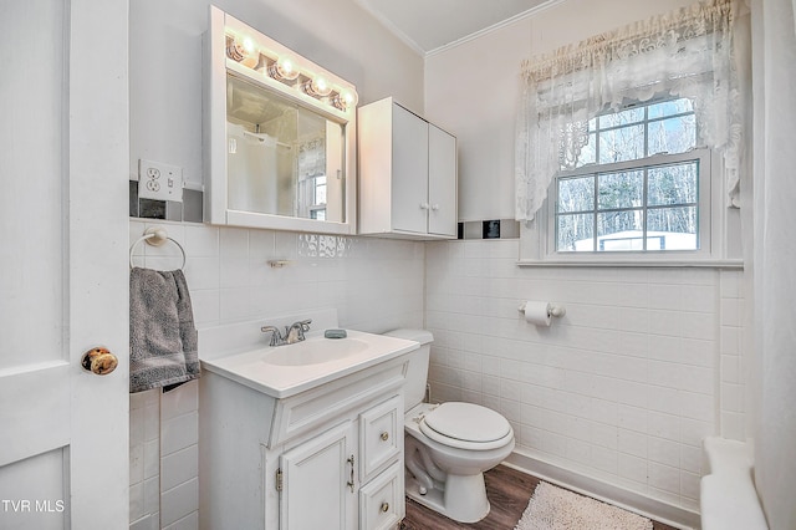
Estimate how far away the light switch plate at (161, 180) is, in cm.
115.4
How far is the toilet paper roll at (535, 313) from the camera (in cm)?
186.3
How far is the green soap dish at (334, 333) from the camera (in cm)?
157.6
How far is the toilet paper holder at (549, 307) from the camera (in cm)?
186.2
